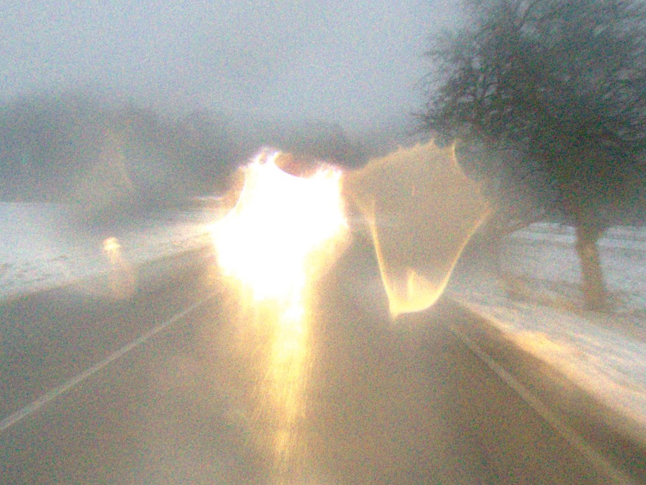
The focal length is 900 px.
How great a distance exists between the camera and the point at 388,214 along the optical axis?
90.1 ft

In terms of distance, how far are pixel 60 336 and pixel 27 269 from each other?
51.7ft

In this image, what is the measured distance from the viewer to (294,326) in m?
12.2

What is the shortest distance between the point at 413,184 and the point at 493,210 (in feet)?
18.2

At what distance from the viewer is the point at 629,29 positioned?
19280 mm

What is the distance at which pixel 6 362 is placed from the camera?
9464mm

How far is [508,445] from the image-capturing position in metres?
6.16

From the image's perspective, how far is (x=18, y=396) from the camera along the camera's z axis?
775 cm

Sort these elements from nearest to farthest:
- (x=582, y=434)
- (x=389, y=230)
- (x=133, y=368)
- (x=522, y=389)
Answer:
(x=582, y=434), (x=522, y=389), (x=133, y=368), (x=389, y=230)

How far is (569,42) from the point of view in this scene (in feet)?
59.7

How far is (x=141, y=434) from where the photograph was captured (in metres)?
6.47

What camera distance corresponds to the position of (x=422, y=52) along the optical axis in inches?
1240

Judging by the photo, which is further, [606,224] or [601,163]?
[606,224]

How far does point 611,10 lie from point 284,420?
1517 cm

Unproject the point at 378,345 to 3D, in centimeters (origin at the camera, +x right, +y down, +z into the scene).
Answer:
(65, 116, 1070)

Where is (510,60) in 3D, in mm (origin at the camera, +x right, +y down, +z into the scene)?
(3932, -3619, 18680)

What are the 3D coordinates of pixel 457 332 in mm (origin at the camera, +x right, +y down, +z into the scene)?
(1732, 1100, 11583)

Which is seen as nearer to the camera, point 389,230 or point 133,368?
point 133,368

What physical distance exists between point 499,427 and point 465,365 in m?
2.51

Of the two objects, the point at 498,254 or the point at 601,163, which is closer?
the point at 601,163

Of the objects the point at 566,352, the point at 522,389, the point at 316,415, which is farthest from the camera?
the point at 566,352

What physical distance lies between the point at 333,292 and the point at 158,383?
31.0ft

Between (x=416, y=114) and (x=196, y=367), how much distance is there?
2404 cm
